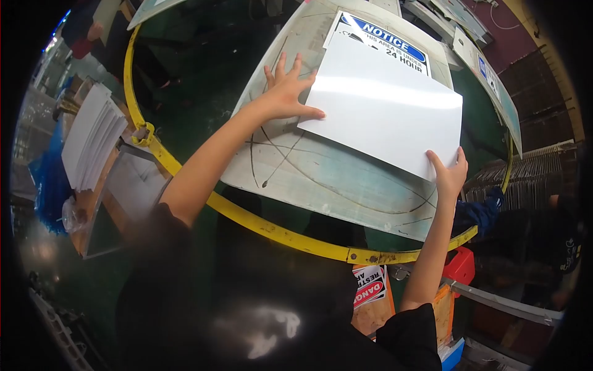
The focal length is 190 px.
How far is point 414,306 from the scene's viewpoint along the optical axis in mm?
263

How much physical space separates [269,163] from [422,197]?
1.142 ft

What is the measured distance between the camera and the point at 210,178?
9.44 inches

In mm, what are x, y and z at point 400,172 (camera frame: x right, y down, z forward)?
(219, -36, 374)

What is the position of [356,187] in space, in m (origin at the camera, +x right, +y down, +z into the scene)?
(0.111, -0.003, 0.362)

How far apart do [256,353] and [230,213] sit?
351 mm

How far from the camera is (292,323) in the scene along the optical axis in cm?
21.1

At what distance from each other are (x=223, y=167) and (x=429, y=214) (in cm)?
44.9

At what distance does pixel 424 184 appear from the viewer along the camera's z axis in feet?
1.244

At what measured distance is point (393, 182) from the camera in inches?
14.61

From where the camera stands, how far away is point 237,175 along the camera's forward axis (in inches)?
13.04

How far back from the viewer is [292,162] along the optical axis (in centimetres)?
34.1

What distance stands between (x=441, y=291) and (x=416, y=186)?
1.561 feet

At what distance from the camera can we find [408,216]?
369 mm

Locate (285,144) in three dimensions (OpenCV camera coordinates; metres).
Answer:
(-0.027, -0.082, 0.344)

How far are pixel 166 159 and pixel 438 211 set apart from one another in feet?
2.247

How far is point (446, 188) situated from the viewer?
0.274 m
